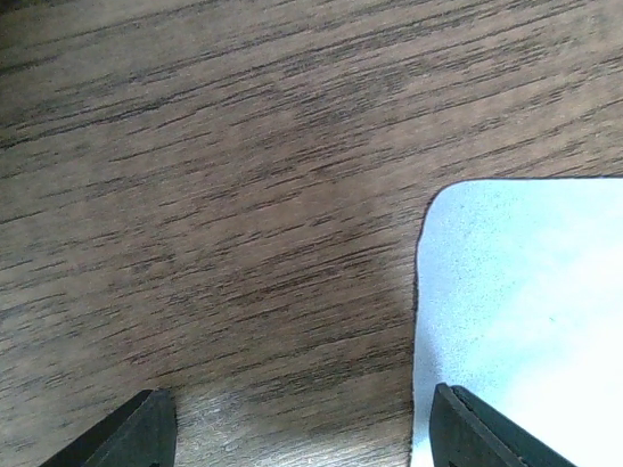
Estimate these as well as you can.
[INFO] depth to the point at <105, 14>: 3.2 in.
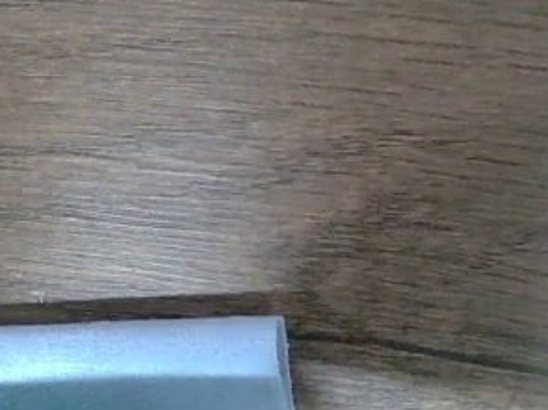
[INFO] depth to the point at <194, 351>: 4.5 in.
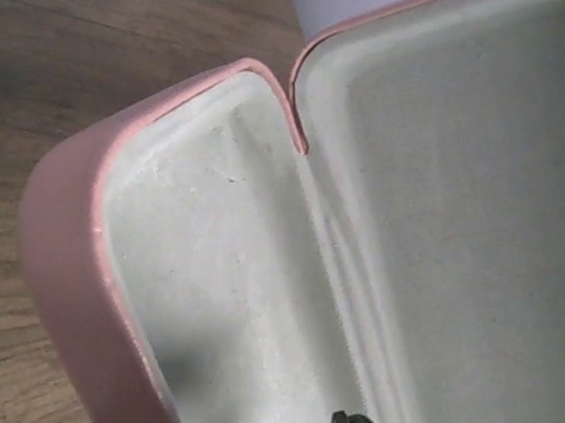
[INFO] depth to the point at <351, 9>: 30.9 in.
